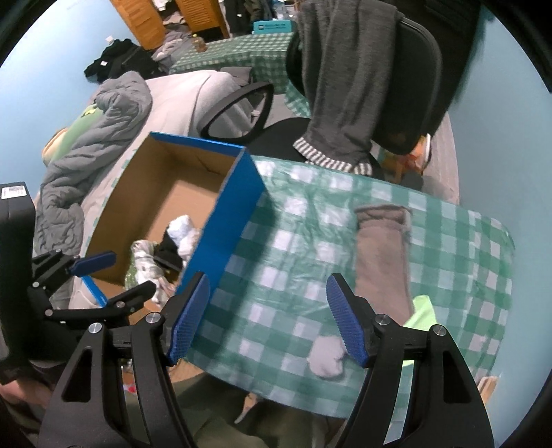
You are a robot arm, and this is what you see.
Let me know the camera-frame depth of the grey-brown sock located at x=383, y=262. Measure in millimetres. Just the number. 229
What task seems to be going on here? Robot arms seem to be moving small cloth items between the table and a box.
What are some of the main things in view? Robot arms, an open box, a table, a chair, cloth items, a bed
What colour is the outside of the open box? Blue
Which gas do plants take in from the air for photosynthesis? Carbon dioxide
